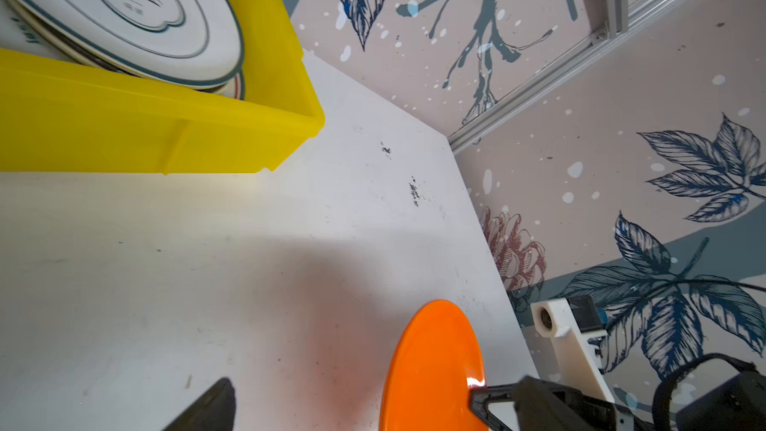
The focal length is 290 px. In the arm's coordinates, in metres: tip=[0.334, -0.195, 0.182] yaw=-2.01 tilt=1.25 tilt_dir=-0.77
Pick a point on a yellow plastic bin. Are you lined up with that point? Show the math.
Yellow plastic bin: pixel (97, 121)
Spot straight below the gripper: (189, 428)
Error right in the picture ≈ -0.115 m
Error up in the picture ≈ 0.124 m
Picture right, in the arm's axes = (cos(yaw), sin(yaw)) = (cos(-2.01), sin(-2.01)) = (-0.425, -0.905)
Picture up, in the arm's axes = (-sin(yaw), cos(yaw)) = (0.905, -0.425)
Move = error right * picture right + error up * picture up = -0.115 * (-0.425, -0.905) + 0.124 * (0.905, -0.425) = (0.161, 0.051) m
Target = tip + move = (0.334, -0.195) + (0.161, 0.051) = (0.495, -0.144) m
Length of the move = sqrt(0.161^2 + 0.051^2) = 0.169 m
Lined up (within 0.02 m)? 0.169 >= 0.02, so no
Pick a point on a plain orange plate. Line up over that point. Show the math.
Plain orange plate: pixel (431, 398)
Spot straight below the gripper: (189, 428)
Error right in the picture ≈ 0.139 m
Error up in the picture ≈ 0.020 m
Picture right, in the arm's axes = (cos(yaw), sin(yaw)) = (cos(-2.01), sin(-2.01)) = (-0.425, -0.905)
Picture up, in the arm's axes = (-sin(yaw), cos(yaw)) = (0.905, -0.425)
Move = error right * picture right + error up * picture up = 0.139 * (-0.425, -0.905) + 0.020 * (0.905, -0.425) = (-0.041, -0.134) m
Target = tip + move = (0.334, -0.195) + (-0.041, -0.134) = (0.293, -0.329) m
Length of the move = sqrt((-0.041)^2 + (-0.134)^2) = 0.140 m
Lined up to begin with (within 0.02 m)? 0.140 >= 0.02, so no
